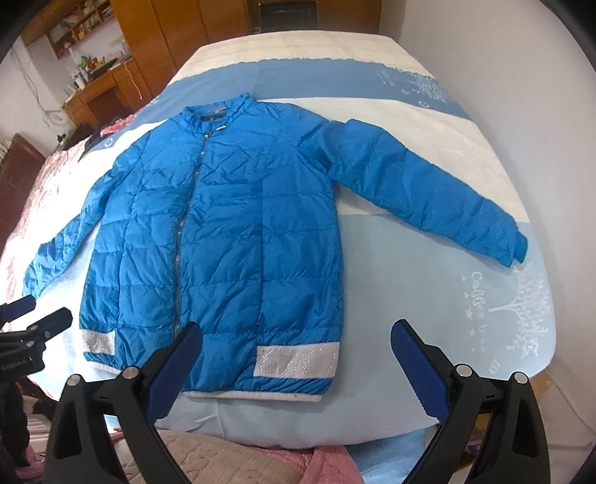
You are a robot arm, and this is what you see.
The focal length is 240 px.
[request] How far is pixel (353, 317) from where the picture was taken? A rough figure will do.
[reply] Approximately 0.29 meters.
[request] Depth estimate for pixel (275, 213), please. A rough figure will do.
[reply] Approximately 0.34 meters.
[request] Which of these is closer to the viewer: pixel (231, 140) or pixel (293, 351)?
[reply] Pixel (293, 351).
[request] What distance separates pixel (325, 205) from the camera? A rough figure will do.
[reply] Approximately 0.34 meters.
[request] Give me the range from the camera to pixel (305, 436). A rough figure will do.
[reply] Approximately 0.23 meters.
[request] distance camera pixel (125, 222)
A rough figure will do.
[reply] Approximately 0.35 meters.
